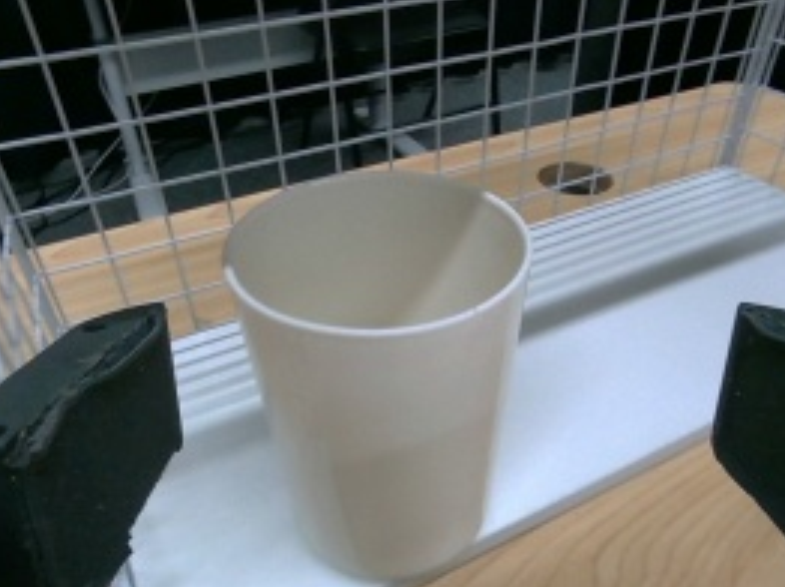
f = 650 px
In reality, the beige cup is 2.6 inches wide.
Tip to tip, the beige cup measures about 4.6 inches.
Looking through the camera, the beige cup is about 5.5 inches away.
